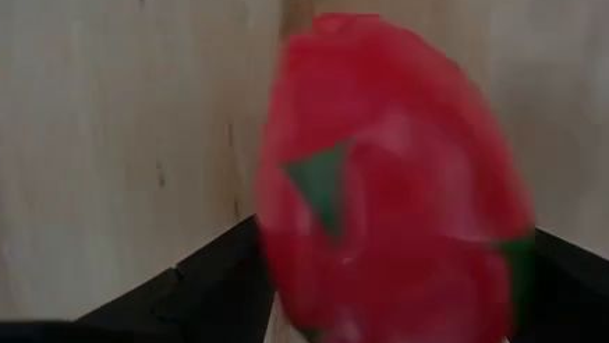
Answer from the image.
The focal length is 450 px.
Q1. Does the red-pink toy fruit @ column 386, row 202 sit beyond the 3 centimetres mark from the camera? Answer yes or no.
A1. Yes.

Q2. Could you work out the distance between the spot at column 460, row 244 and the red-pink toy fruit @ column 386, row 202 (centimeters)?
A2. 1.3 centimetres.

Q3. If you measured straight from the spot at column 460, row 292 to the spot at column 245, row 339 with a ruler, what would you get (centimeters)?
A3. 4.0 centimetres.

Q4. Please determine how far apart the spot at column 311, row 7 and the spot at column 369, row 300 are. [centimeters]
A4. 6.2 centimetres.

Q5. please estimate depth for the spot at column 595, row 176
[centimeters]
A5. 10.4 centimetres.

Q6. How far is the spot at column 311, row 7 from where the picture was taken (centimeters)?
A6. 9.6 centimetres.

